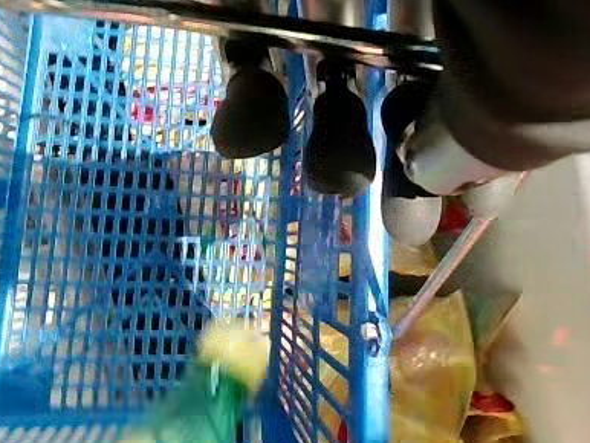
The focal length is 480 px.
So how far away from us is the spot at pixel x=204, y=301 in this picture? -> About 39.9 centimeters from the camera.
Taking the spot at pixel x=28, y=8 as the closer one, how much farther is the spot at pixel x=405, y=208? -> 3.0 centimeters more distance.
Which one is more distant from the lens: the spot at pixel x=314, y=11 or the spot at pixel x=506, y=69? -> I'd go with the spot at pixel x=314, y=11.
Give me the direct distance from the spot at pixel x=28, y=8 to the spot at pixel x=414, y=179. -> About 8.8 centimeters.
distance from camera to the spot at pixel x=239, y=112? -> Roughly 11.6 centimeters.
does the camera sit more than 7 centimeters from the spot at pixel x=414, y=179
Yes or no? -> Yes.
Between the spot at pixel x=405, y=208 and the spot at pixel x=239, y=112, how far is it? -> About 5.1 centimeters, straight-line.
